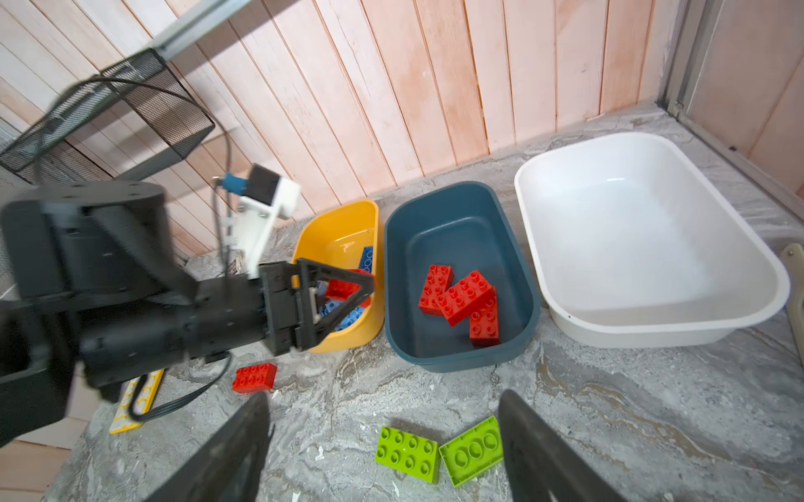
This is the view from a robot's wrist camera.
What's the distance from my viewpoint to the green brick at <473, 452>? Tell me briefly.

The green brick at <473, 452> sits about 26.9 centimeters away.

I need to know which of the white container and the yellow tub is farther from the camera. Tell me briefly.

The farther one is the yellow tub.

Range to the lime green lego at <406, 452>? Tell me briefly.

It's about 28.3 centimeters away.

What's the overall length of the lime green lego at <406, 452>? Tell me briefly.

Roughly 6.5 centimeters at its longest.

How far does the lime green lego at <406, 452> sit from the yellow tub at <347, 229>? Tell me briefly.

About 36.1 centimeters, straight-line.

